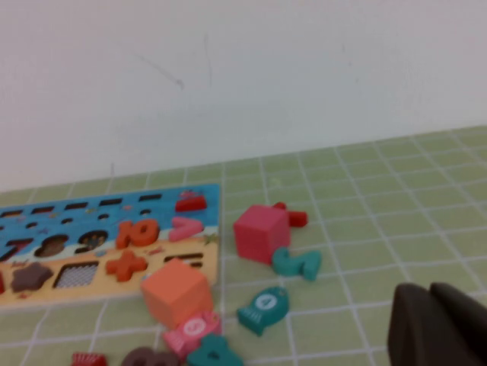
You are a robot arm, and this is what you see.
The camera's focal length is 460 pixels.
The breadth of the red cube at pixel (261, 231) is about 5cm.
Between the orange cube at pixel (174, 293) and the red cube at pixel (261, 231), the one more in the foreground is the orange cube.
